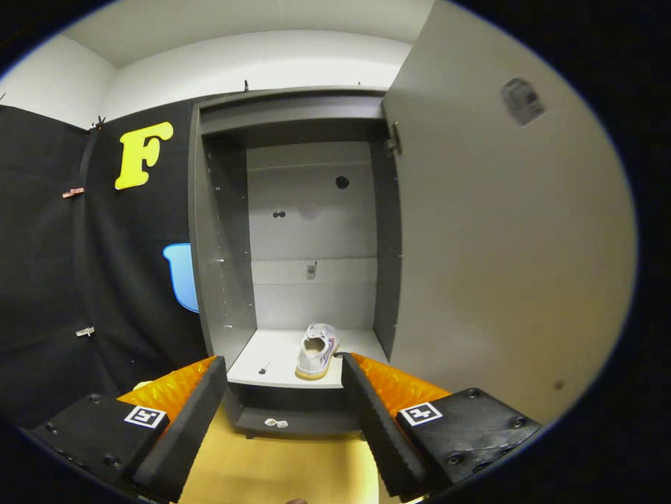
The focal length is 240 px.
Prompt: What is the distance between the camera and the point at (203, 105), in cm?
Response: Roughly 34.9 centimetres.

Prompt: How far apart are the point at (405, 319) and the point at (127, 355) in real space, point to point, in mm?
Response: Roughly 1081 millimetres.

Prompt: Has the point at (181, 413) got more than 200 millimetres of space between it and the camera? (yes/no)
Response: No.

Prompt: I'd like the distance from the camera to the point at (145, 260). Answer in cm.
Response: Roughly 72.7 centimetres.

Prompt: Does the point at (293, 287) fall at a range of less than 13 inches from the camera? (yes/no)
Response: No.

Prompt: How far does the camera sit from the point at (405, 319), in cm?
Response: Roughly 43.2 centimetres.

